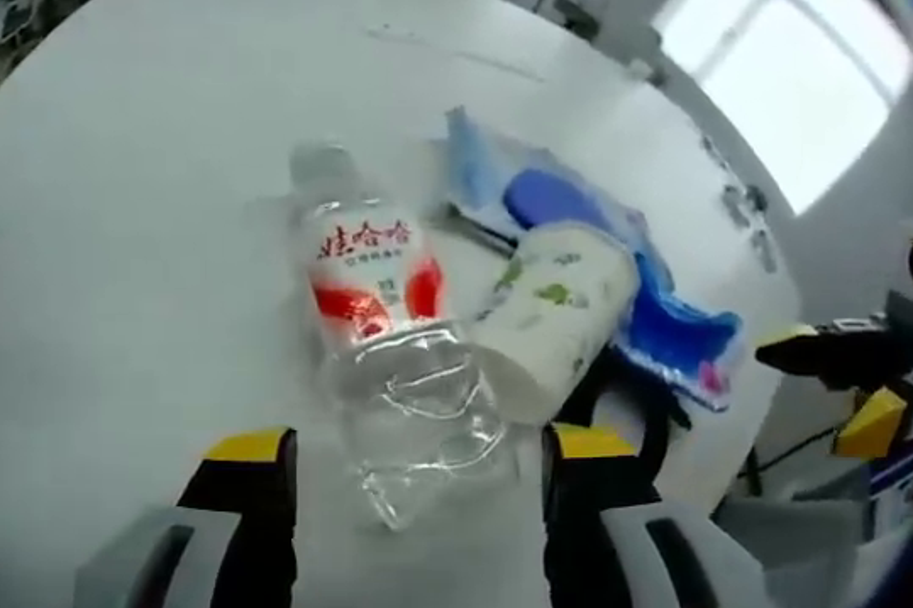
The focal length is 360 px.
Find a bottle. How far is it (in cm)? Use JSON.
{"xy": [437, 395], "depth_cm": 11.7}
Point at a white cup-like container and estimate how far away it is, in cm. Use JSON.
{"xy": [566, 288], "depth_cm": 13.9}
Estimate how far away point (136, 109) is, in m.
0.183
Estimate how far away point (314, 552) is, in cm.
10.8
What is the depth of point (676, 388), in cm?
17.3
